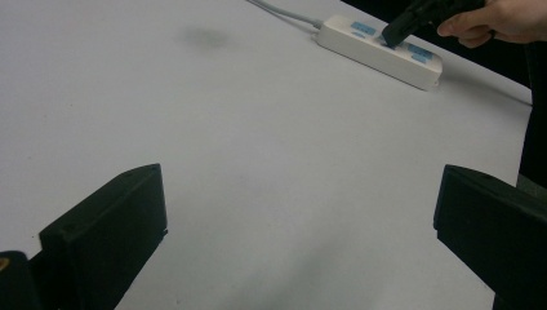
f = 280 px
<question>Depth comparison between point 62,16 and point 512,193: which is farther?</question>
<answer>point 62,16</answer>
<question>How far back from the lens is point 170,27, in centimetres?</question>
<answer>32.7 centimetres</answer>
<question>How far away does point 16,163 sit from the point where this was shot, in centimetres?</question>
<answer>16.5 centimetres</answer>
<question>Out of point 194,248 and point 475,138, which is closer in?</question>
<answer>point 194,248</answer>
<question>Any idea how far point 16,186 is from point 62,16, in centimetres?</question>
<answer>22.7 centimetres</answer>
<question>Give the depth of point 16,186 relative to the camera. Answer in centimetres.</question>
<answer>15.5 centimetres</answer>
